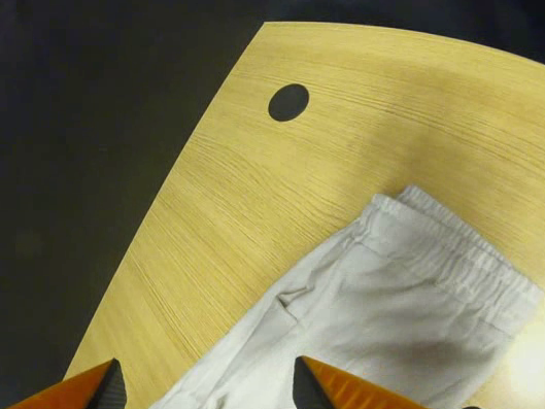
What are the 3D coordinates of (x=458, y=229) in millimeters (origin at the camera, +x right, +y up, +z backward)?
(138, -17, -213)

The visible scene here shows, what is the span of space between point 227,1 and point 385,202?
37.4 centimetres

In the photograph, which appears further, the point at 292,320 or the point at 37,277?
the point at 37,277

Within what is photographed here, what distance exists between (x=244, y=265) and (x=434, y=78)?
11.63 inches

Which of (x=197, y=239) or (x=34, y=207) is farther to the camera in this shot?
(x=197, y=239)

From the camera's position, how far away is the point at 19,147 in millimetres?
254

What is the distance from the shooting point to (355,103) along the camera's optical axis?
327 millimetres

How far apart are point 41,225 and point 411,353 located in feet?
1.34

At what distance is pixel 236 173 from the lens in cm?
39.3

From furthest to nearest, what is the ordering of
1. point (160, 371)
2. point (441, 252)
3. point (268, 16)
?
point (268, 16) > point (160, 371) > point (441, 252)

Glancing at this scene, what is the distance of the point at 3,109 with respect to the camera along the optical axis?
22.1cm

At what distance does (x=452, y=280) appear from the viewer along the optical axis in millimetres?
200

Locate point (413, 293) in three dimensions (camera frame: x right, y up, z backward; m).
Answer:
(0.100, -0.065, -0.206)

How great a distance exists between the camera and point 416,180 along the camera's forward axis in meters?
0.27

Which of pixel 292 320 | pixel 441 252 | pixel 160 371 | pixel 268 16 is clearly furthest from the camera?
pixel 268 16

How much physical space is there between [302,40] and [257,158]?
0.681ft

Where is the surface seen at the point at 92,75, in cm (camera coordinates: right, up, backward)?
(-18.0, 16.0, -28.5)

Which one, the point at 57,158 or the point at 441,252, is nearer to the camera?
the point at 441,252

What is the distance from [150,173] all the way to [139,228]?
0.334ft

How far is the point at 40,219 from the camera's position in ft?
1.05

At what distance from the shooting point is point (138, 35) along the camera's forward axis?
1.003 feet

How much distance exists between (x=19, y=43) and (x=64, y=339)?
0.54 meters

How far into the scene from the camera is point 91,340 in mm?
469
